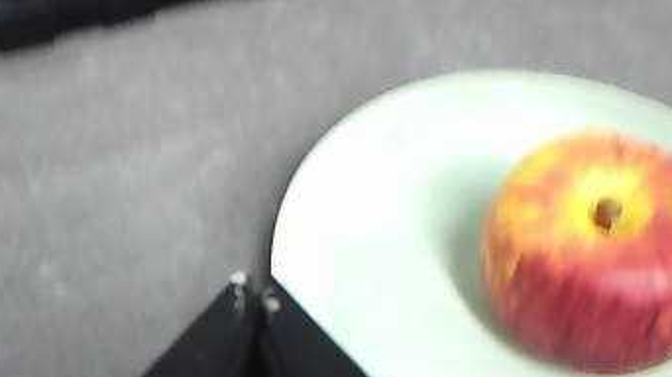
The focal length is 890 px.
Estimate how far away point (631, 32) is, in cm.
42.6
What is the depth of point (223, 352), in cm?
10.4
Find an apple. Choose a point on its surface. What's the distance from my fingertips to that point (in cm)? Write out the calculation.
Where the fingertips would meet: pixel (254, 305), depth ≈ 13.3 cm
Apple: pixel (608, 242), depth ≈ 26.2 cm
Ahead = object depth − fingertip depth = 26.2 − 13.3 = 12.9 cm
Right of the fingertips ≈ 10.3 cm
Down from the fingertips ≈ 0.7 cm
Distance = √(ahead² + right² + down²) = √(12.9² + 10.3² + 0.7²) = 16.5 cm
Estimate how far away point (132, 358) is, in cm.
29.4
